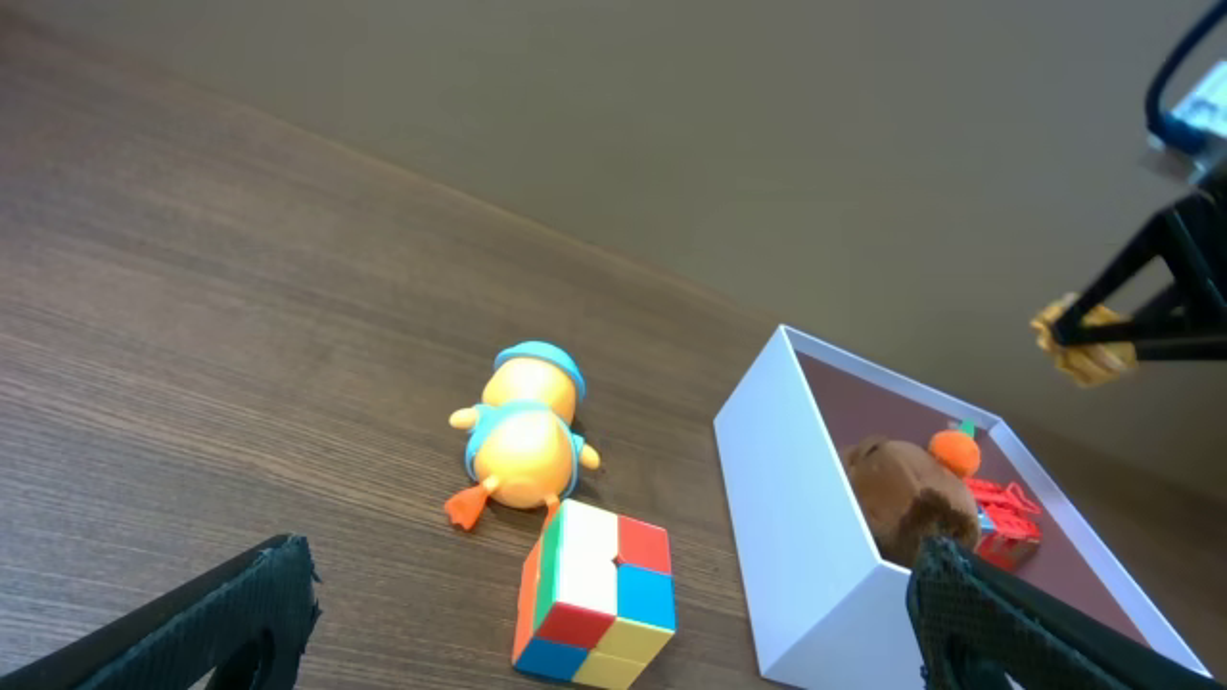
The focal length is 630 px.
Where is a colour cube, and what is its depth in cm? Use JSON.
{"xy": [595, 621], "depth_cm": 22.8}
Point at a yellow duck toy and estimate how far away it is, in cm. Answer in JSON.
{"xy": [526, 453], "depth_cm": 29.2}
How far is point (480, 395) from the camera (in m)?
0.368
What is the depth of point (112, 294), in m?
0.310
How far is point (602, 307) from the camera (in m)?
0.522
